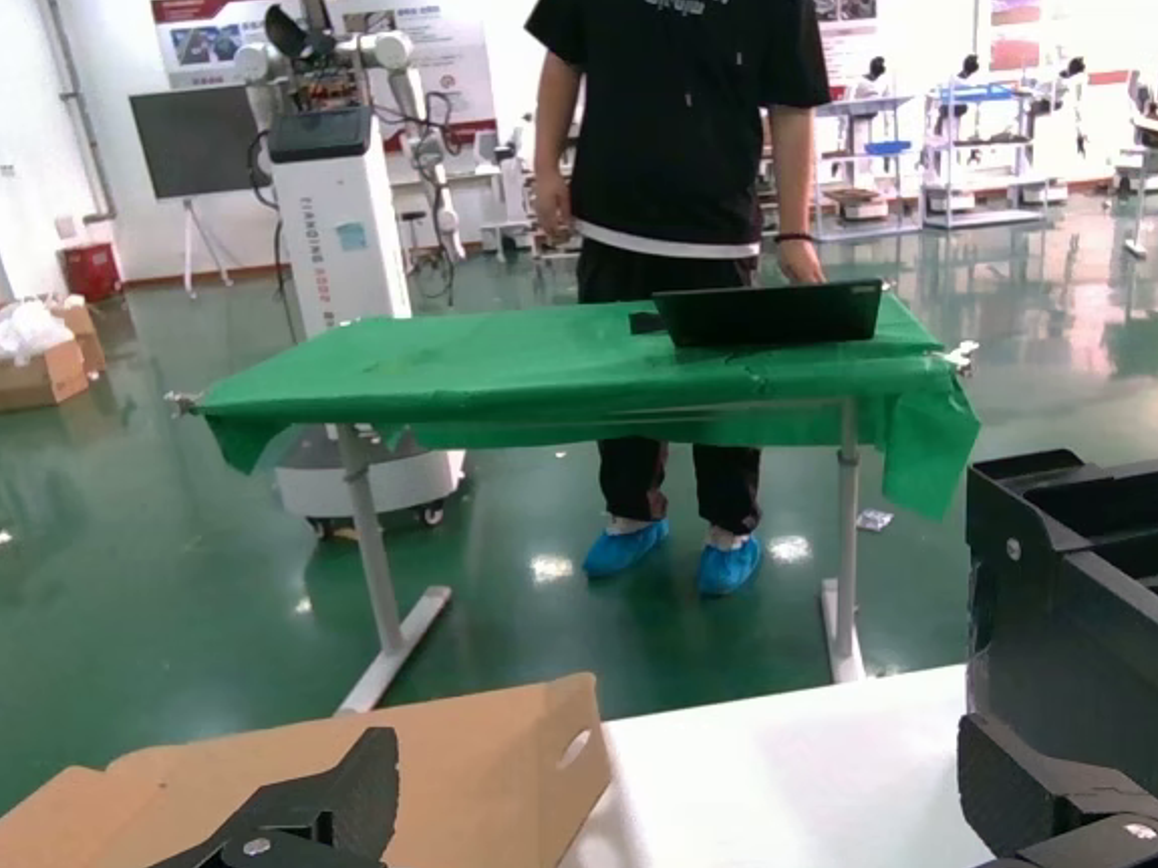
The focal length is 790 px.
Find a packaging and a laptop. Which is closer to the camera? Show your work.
Packaging: at (506, 770), depth ≈ 43.3 cm
Laptop: at (832, 311), depth ≈ 116.0 cm
Depths: 43.3 < 116.0
Closer: packaging
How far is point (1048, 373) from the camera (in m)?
3.244
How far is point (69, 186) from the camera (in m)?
5.859
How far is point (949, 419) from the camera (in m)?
1.131
